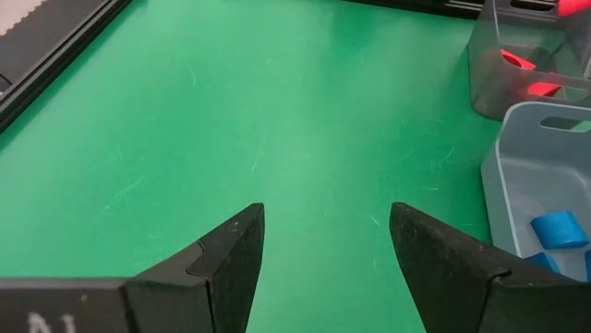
Operator: in gripper frame, up/down to the blue block at (557, 228), in centimeters?
Robot: In the tool frame, the up-or-down offset from the tool line to the blue block at (557, 228) is 10 cm down.
Operator: How much do the fingers need to go left or right to get in line with the blue block at (557, 228), in centimeters?
Robot: Seen from the wrist camera, the blue block at (557, 228) is offset from the fingertips by 24 cm to the right.
Operator: Approach-axis distance from fingertips to the blue block at (557, 228), please. (in centimeters)
Robot: The forward distance from the fingertips along the tool axis to the blue block at (557, 228) is 15 cm.
